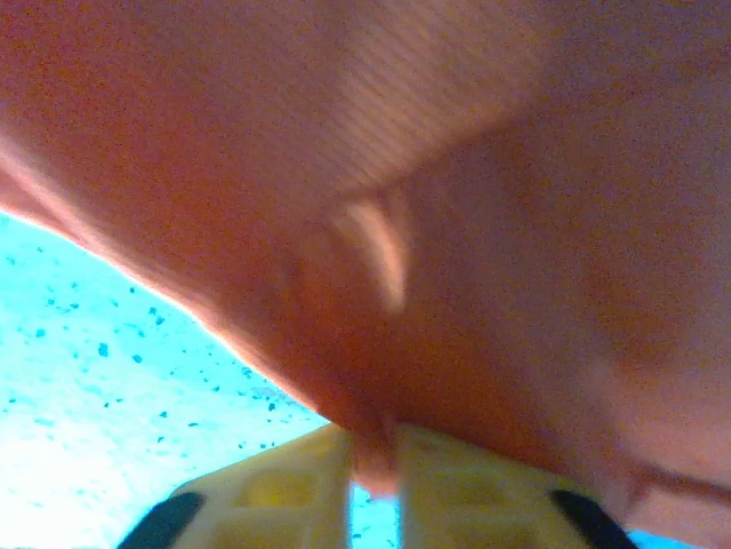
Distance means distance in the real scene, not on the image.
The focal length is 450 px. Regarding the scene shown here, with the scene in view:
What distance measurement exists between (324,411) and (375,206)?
0.044 m

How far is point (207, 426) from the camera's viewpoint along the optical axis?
10.6 cm

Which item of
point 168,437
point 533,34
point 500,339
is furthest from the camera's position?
point 168,437

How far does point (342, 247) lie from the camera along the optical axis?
0.253ft

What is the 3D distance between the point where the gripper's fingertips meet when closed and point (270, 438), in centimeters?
2.8

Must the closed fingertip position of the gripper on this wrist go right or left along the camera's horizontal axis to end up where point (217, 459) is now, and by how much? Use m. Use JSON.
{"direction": "left", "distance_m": 0.039}

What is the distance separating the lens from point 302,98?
68mm

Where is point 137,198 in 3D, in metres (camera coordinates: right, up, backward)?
(-0.039, 0.014, -0.076)

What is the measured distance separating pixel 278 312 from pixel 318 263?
1.3cm

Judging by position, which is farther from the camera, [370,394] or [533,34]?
[370,394]

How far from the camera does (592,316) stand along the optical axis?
0.260 feet

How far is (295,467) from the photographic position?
7.2cm

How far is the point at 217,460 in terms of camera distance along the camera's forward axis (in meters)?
0.112

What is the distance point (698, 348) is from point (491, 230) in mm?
45

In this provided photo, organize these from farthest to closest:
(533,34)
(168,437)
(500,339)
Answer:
1. (168,437)
2. (500,339)
3. (533,34)

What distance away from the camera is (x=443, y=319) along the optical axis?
8.0 centimetres

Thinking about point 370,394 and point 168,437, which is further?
point 168,437

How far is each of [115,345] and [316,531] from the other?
0.210ft

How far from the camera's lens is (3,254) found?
0.279 feet

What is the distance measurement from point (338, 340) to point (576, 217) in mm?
46

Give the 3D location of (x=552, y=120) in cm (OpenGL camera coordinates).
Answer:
(2.7, 2.3, -6.5)

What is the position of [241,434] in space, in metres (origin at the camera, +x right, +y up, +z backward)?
(-0.030, -0.037, -0.106)

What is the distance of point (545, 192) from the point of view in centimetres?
7.0

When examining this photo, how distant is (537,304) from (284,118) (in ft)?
0.173

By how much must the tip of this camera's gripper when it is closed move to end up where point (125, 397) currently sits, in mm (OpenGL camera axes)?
(-57, 7, -9)

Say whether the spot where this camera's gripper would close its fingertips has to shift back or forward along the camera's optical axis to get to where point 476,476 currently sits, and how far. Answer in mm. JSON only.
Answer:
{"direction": "back", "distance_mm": 22}

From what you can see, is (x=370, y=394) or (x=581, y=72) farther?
(x=370, y=394)
